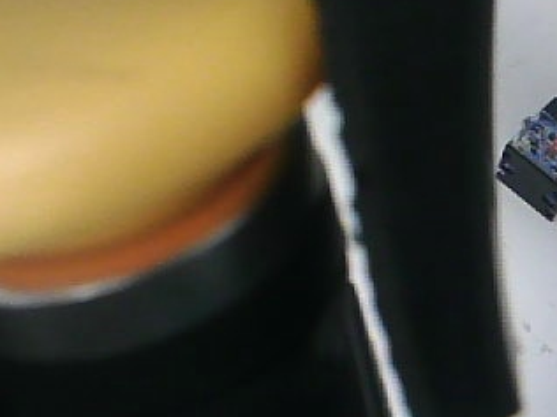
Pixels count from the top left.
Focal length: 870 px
> how far away is the point at (161, 403) from the camera in this shot
(in mm) Answer in JSON.
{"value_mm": 67}
> How distant is the point at (508, 185) from the point at (549, 62) (mm)? Answer in JSON.
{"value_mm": 73}
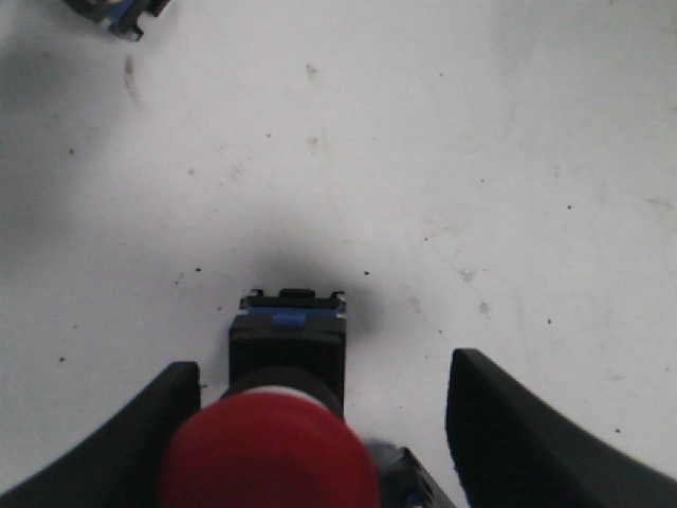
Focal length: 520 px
> how far away is the point at (358, 93) from the camera in this shot
(in mm) Answer in JSON.
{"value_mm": 161}
> How distant is the point at (107, 186) from the point at (285, 368) (mm)? Answer in JSON.
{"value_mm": 90}
